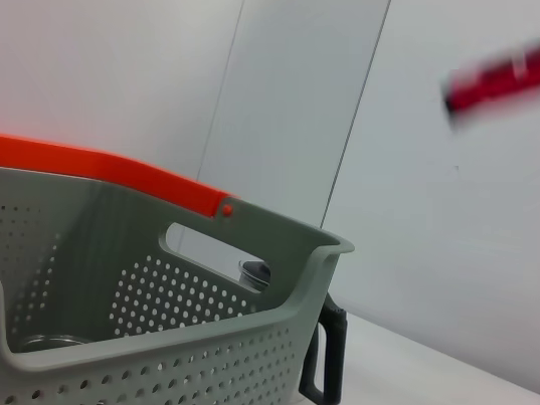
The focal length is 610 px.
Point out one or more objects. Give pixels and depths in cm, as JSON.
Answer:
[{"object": "handle", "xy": [330, 366], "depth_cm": 55.4}]

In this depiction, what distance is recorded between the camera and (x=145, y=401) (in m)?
0.261

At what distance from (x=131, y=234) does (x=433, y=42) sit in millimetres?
582

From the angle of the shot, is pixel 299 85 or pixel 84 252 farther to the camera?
pixel 299 85

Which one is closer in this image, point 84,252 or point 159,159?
point 84,252

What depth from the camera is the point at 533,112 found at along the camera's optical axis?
2.795 feet

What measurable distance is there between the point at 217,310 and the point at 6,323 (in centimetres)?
16.9

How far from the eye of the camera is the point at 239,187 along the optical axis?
746mm

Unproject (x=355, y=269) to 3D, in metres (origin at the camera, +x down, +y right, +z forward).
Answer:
(0.107, 0.135, 0.971)

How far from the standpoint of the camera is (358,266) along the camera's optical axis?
3.180 ft

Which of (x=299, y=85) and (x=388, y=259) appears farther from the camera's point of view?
(x=388, y=259)

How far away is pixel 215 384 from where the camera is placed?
305mm

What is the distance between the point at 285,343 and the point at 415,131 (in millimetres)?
622

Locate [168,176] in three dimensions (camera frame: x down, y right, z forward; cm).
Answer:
(-2.2, -8.4, 50.7)

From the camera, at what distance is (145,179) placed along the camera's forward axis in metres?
0.514

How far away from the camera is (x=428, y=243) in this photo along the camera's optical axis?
3.025 feet

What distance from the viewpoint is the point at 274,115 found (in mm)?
756

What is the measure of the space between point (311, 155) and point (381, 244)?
192 mm
